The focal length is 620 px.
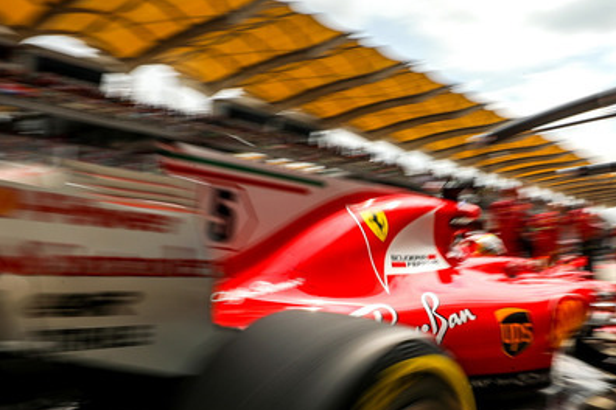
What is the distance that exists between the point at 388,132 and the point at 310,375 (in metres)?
18.9

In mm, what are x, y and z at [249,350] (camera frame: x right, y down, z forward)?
(-144, 377, 1602)

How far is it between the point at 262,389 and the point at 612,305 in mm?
3494

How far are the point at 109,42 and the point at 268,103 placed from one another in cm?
472

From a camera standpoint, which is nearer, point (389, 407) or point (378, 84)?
point (389, 407)

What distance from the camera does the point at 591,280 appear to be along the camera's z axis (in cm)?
410

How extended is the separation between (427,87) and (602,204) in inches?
1208

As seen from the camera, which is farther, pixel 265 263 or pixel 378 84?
pixel 378 84

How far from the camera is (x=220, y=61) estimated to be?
1487 centimetres

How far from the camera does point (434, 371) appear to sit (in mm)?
1594

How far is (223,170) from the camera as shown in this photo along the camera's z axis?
7.85ft

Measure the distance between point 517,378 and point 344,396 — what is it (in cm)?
181

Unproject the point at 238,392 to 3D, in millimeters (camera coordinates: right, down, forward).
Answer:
(-163, 459, 1513)

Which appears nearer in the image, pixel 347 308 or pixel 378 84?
pixel 347 308

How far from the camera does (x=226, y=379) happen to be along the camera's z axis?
156 cm

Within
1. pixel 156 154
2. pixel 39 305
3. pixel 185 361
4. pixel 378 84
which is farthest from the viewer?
pixel 378 84

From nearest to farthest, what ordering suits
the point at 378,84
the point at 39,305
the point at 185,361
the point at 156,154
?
the point at 39,305 < the point at 185,361 < the point at 156,154 < the point at 378,84

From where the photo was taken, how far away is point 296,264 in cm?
254

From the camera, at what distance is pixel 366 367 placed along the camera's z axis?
1432mm

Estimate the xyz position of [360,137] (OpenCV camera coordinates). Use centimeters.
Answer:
(175, -216, 1989)

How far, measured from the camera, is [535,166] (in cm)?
2656

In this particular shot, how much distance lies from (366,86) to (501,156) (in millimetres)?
10385

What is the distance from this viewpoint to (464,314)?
2652 millimetres
